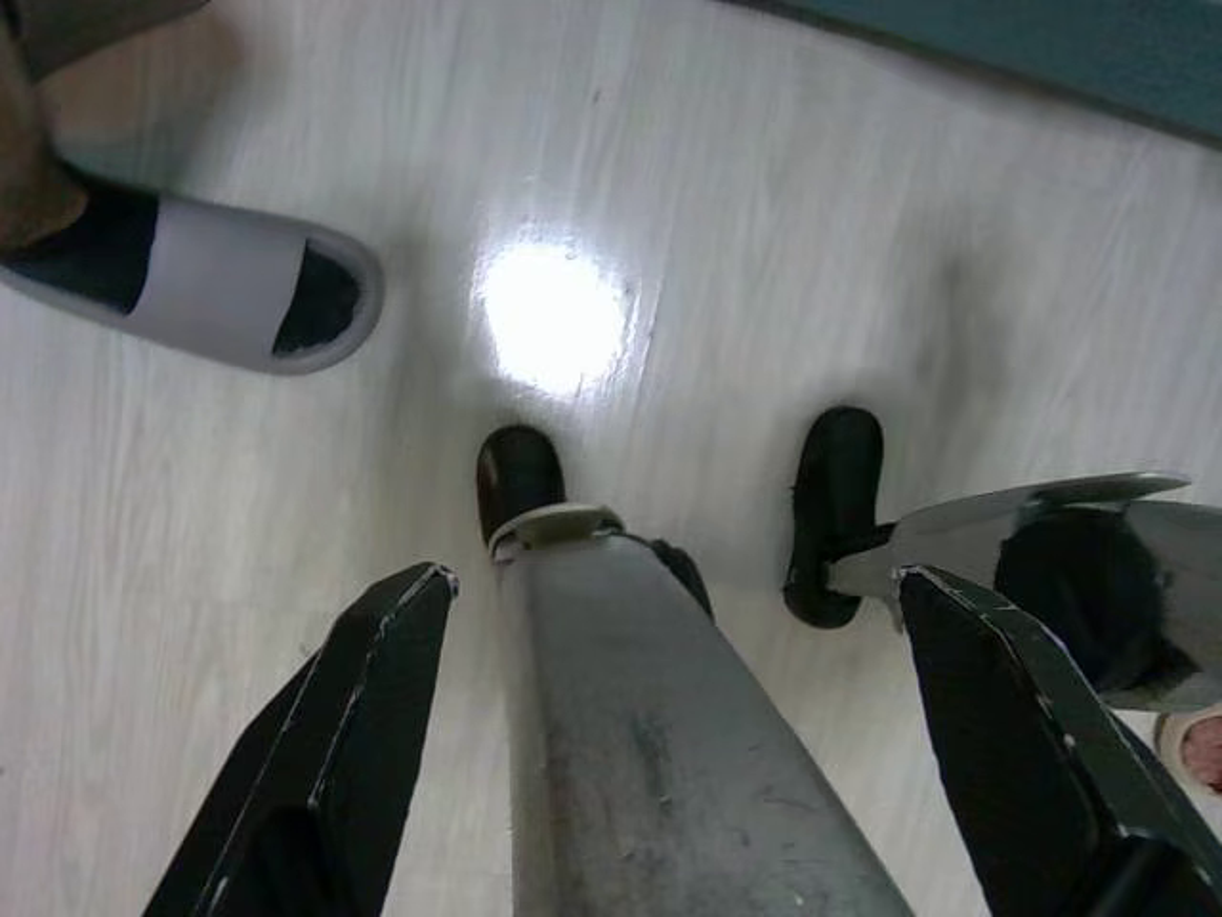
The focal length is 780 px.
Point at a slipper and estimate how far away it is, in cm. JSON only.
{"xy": [239, 287], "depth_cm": 52.3}
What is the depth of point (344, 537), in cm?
60.9
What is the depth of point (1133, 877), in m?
0.066
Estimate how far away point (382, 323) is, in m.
0.581
